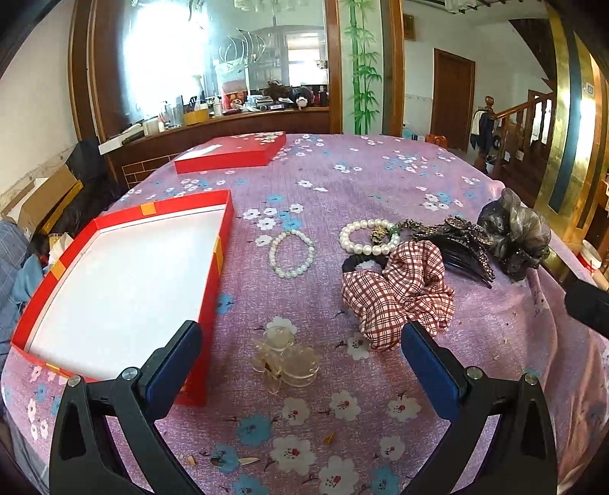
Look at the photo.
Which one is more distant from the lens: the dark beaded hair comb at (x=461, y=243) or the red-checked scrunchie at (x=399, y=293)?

the dark beaded hair comb

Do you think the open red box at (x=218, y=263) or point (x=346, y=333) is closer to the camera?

point (x=346, y=333)

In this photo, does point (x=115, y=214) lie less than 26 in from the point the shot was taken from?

yep

